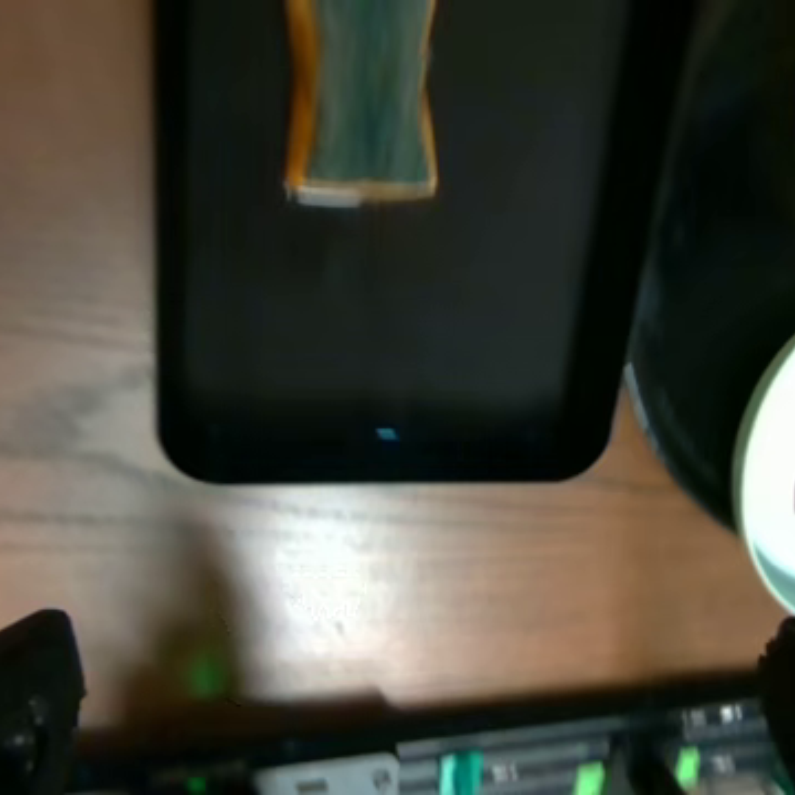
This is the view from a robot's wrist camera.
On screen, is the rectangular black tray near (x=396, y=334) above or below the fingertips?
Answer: above
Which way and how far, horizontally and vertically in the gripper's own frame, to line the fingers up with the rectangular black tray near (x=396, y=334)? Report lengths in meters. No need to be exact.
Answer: left 0.01, down 0.04
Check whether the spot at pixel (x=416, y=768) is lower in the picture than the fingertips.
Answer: yes
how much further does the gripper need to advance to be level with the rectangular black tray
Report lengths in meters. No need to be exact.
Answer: 0.22
